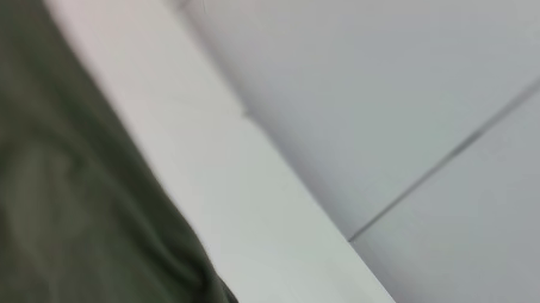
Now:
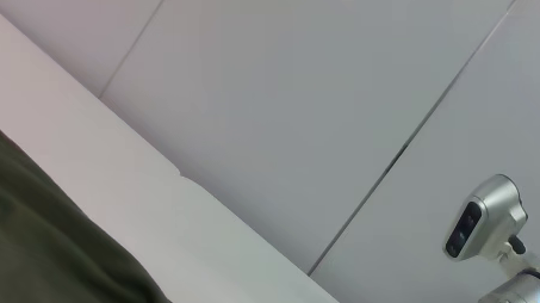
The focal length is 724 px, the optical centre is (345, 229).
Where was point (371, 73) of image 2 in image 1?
[459, 48]
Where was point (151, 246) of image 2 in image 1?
[209, 204]
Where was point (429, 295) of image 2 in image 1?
[469, 287]
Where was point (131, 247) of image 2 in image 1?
[190, 205]
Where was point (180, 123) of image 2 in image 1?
[252, 58]
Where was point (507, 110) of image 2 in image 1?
out of view
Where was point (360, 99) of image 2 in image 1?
[442, 73]
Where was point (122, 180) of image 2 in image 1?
[187, 120]
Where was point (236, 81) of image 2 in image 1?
[317, 26]
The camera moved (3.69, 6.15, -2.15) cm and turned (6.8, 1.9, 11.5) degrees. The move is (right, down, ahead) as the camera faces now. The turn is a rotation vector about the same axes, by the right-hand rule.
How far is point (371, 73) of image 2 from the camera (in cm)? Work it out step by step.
Match in image 1: (459, 48)
Lens distortion: small
With the camera's turn undone = (459, 48) rotated by (-6.8, -1.9, -11.5) degrees = (403, 121)
Disparity in y = 121 - 73 = 48 px
Pixels from centre = 121 - 229 = -108 px
Depth = (focal length · move down - pixels from centre · move ahead) / disparity = (724 · 6.15 - (-108) · (-2.15)) / 48 = (4452.6 - 232.2) / 48 = 4220.4 / 48 = 87.9 cm
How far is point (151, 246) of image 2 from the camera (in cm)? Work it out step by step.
Match in image 1: (209, 204)
Lens distortion: small
With the camera's turn undone = (209, 204) rotated by (-6.8, -1.9, -11.5) degrees = (190, 320)
Disparity in y = 320 - 246 = 74 px
Pixels from centre = 320 - 229 = 91 px
Depth = (focal length · move down - pixels from centre · move ahead) / disparity = (724 · 6.15 - 91 · (-2.15)) / 74 = (4452.6 - (-195.65)) / 74 = 4648.25 / 74 = 62.8 cm
